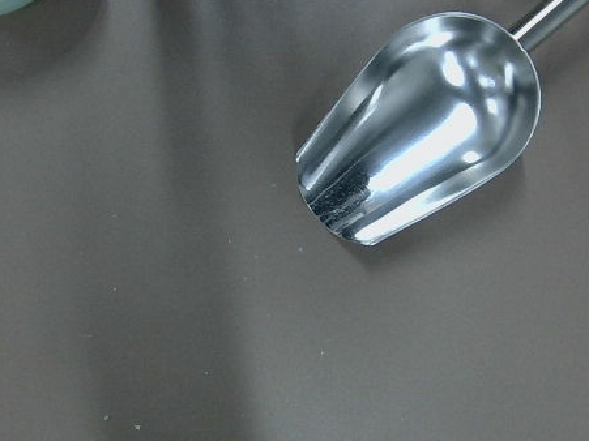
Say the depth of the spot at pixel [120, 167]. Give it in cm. 37.0
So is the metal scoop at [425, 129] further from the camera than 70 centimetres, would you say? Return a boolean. False
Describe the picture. A shiny scoop lies on a plain grey-brown surface, with the edge of a pale green object in the top left corner.
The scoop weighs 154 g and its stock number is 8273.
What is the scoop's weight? The scoop weighs 154 g.
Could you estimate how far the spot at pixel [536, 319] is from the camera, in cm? 35.8
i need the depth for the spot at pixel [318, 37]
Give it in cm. 37.0
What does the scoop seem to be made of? It seems to be made of shiny metal, probably stainless steel.
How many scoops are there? Just one.
